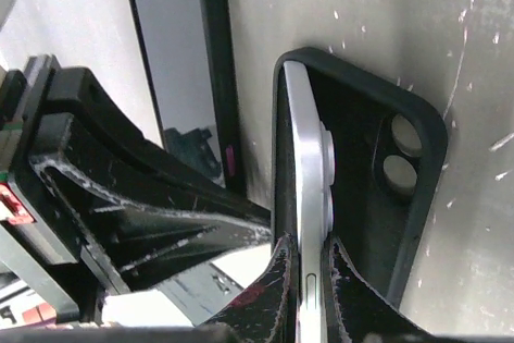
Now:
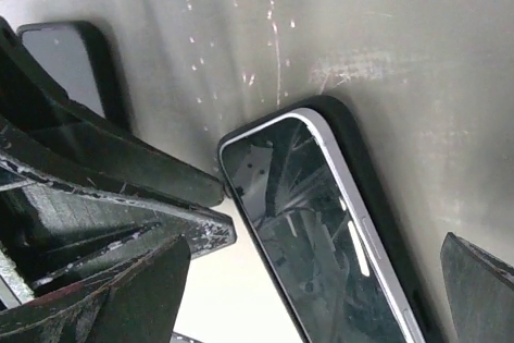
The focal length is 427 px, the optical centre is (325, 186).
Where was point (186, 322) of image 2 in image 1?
hidden
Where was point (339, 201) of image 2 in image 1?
moved
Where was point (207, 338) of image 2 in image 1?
hidden
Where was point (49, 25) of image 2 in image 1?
out of view
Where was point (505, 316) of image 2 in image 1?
on the gripper
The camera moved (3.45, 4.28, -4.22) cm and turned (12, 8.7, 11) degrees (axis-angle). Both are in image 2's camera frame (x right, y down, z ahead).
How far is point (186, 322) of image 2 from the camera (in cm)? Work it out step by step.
Same point in image 1: hidden, so can't triangulate
Estimated depth ≈ 30.3 cm
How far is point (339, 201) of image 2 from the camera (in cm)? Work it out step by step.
Same point in image 1: it moved, so can't triangulate
Estimated depth ≈ 16.4 cm
